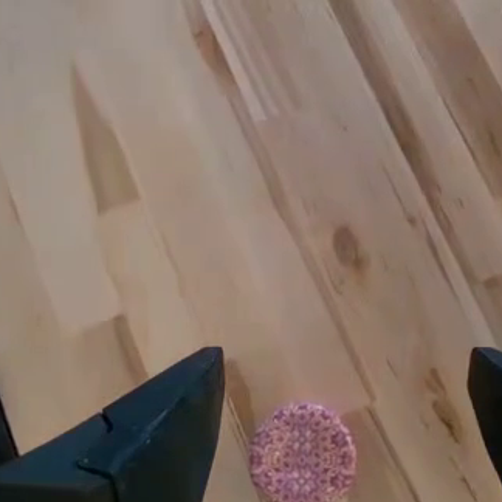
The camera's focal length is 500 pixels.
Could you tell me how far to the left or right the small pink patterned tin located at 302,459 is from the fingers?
Approximately 14 mm left.
